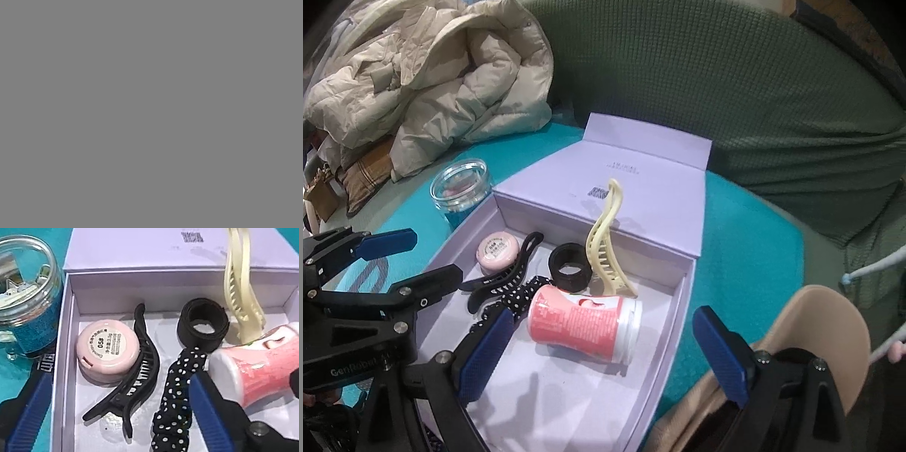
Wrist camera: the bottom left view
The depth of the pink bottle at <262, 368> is 6.3 in.
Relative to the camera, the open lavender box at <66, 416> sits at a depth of 6.5 in.
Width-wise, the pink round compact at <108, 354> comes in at 1.8 in.
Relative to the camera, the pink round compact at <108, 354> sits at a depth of 7.6 in.
